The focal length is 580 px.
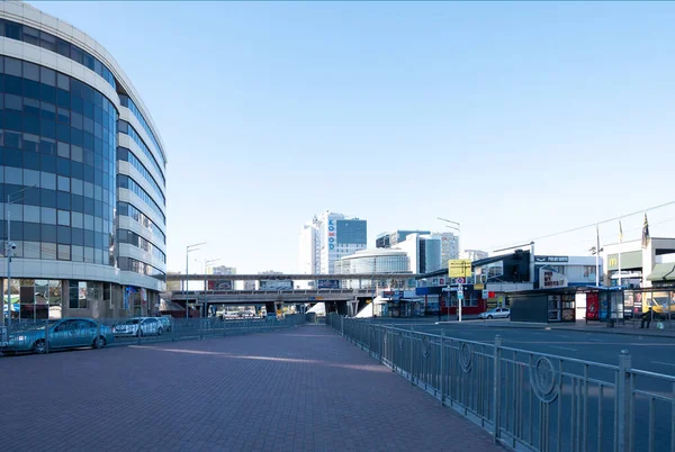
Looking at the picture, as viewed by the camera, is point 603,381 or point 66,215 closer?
point 603,381

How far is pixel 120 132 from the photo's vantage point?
56625 mm

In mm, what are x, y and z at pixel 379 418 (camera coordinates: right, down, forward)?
(641, 2930, 8766)

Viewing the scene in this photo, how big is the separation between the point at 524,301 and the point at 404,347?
131 ft

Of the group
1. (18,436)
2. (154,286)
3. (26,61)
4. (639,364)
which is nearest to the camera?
(18,436)

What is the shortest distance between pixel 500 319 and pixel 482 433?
56.9 meters

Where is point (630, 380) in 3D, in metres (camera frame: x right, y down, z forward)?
(2.29, 1.21, 4.50)

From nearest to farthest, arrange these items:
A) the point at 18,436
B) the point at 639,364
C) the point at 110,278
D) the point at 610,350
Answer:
the point at 18,436 → the point at 639,364 → the point at 610,350 → the point at 110,278

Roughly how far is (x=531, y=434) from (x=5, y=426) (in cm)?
724

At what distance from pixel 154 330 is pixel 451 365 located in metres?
25.1

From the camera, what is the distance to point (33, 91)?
4150 centimetres

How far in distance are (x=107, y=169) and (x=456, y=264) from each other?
32.3m

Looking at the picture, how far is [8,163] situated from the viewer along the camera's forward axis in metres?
40.0

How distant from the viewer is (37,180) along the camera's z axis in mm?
41406

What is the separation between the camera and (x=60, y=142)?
4300 cm

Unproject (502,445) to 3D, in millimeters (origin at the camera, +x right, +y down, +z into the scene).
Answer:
(1995, 2662, 6988)

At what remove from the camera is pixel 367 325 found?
66.8 feet

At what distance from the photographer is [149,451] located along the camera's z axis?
6.95 meters

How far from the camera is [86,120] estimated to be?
149ft

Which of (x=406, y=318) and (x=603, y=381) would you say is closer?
(x=603, y=381)

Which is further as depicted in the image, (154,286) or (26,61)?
(154,286)

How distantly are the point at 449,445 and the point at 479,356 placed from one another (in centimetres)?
140

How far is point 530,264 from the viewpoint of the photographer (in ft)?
230
